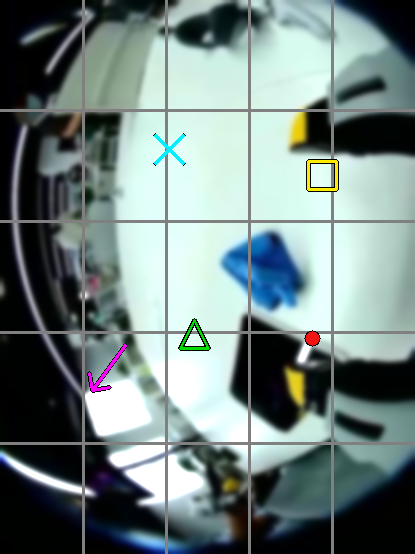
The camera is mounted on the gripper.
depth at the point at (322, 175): 13.3 cm
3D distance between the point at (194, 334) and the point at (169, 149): 41.9 cm
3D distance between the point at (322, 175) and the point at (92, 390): 595.8 cm
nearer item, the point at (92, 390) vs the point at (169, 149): the point at (169, 149)
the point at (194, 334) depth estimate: 39.1 cm
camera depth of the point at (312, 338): 17.1 cm
